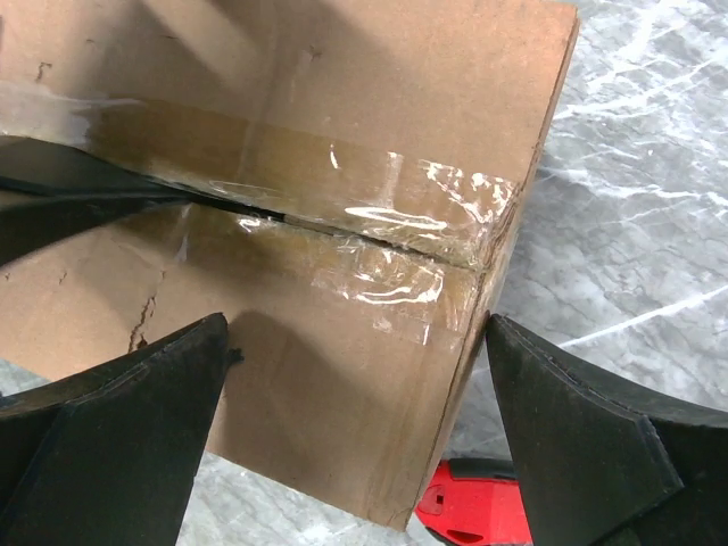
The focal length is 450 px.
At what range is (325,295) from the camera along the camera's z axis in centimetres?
14.3

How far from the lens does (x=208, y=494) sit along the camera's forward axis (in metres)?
0.255

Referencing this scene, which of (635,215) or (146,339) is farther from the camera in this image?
(635,215)

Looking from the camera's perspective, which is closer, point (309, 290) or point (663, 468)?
point (663, 468)

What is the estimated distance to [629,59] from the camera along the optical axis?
0.218 m

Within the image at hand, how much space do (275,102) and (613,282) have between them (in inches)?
6.81

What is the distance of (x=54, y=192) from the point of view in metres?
0.119

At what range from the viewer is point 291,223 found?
148 millimetres

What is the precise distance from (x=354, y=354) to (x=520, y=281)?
0.117m

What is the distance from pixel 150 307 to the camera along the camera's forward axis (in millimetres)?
160

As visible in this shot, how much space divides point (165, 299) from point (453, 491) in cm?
14.9

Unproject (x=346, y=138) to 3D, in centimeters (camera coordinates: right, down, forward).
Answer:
(-0.8, -4.2, 14.2)

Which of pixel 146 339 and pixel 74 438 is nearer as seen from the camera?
pixel 74 438

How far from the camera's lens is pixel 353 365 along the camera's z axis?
0.456 feet

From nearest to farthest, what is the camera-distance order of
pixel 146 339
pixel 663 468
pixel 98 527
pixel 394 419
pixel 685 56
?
pixel 663 468
pixel 98 527
pixel 394 419
pixel 146 339
pixel 685 56

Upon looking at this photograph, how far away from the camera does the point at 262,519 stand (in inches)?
9.71

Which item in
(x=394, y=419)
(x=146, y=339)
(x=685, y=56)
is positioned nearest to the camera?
(x=394, y=419)

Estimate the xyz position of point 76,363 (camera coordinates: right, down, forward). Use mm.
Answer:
(-110, 35, 165)

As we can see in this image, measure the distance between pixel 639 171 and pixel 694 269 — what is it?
52 millimetres

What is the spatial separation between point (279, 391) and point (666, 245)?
7.40 inches

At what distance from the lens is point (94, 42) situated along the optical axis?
167 mm

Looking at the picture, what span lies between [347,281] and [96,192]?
8.0cm

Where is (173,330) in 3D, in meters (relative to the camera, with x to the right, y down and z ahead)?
(-0.070, 0.021, 0.156)
